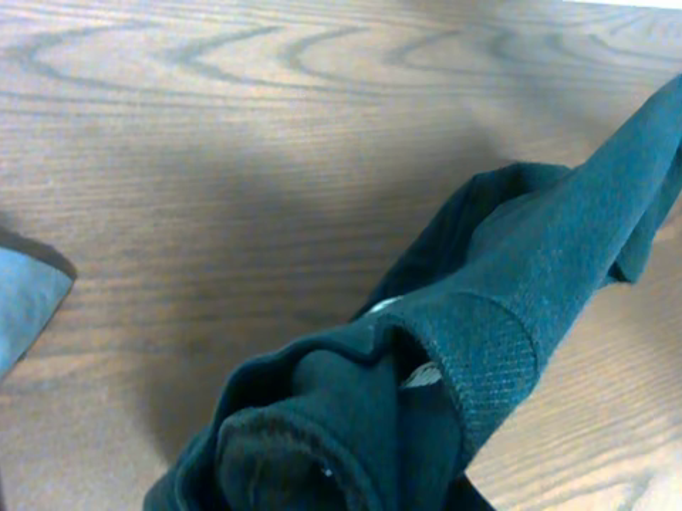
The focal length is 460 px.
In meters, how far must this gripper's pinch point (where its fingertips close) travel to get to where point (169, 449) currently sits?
0.229

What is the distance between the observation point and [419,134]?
427 millimetres

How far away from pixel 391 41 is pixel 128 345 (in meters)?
0.372

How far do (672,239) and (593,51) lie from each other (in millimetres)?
264

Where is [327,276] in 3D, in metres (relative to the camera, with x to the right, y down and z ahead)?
(-0.009, 0.015, 0.348)

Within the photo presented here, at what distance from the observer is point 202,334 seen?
31.1cm

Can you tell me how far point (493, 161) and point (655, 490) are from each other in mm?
310

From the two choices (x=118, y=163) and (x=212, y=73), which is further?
(x=212, y=73)

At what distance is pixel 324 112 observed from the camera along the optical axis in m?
0.411

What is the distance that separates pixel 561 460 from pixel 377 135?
0.306 metres

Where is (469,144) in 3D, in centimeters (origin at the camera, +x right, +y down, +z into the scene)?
(12.5, -10.8, 43.7)

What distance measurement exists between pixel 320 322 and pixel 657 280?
33.8cm

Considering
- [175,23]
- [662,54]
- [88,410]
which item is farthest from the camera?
[662,54]

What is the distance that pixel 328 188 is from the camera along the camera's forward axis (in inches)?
14.96

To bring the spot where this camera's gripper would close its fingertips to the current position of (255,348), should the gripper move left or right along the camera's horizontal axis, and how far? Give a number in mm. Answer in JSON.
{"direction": "left", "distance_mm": 65}

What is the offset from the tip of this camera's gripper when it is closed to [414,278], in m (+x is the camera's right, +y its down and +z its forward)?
(0.048, -0.016, 0.251)

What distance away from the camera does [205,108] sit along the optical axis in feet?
1.258

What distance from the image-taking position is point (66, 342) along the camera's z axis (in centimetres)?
29.2

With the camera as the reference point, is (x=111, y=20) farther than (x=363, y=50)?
No

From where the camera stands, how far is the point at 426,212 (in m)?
0.392

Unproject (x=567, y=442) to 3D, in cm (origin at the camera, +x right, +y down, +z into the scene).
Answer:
(17.3, 14.3, 33.6)

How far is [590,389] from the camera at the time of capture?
35.8 centimetres

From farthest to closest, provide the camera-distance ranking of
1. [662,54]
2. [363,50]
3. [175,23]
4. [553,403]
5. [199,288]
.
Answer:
[662,54] → [363,50] → [175,23] → [553,403] → [199,288]

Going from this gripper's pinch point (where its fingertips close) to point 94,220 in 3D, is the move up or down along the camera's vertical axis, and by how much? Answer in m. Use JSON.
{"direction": "up", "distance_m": 0.057}

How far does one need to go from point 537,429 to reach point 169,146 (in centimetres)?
35.1

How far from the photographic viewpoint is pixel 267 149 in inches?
15.01

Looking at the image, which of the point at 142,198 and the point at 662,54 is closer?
the point at 142,198
